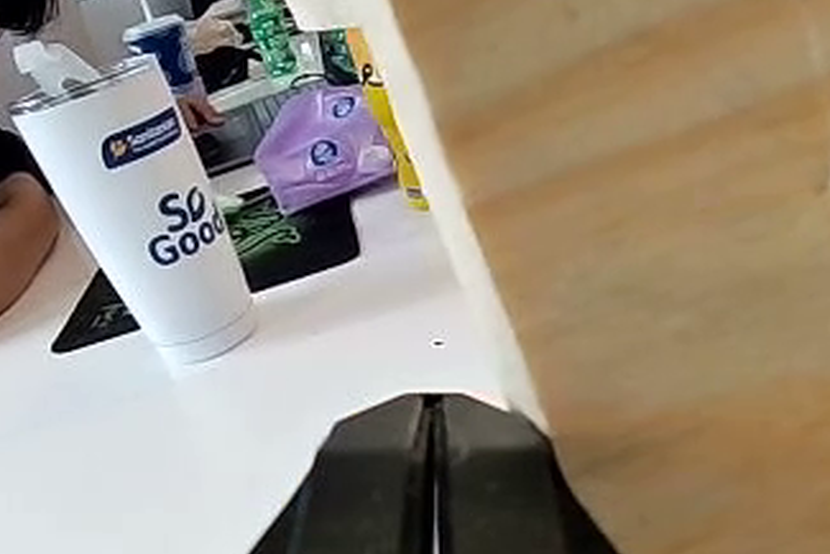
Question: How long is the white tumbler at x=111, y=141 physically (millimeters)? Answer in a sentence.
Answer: The actual length of the white tumbler at x=111, y=141 is close to 169 millimeters.

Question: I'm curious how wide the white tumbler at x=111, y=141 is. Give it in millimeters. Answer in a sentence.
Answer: A gripper closing on the white tumbler at x=111, y=141 needs an opening of about 77 millimeters.

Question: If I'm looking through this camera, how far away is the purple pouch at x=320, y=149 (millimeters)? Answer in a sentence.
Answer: The depth of the purple pouch at x=320, y=149 is 663 millimeters.

